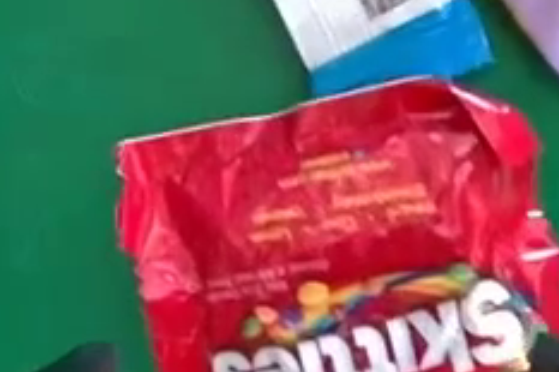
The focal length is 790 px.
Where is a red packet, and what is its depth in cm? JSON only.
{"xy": [339, 236], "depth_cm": 14.0}
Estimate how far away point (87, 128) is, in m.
0.155
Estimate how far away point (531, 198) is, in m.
0.140
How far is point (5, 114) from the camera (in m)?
0.157
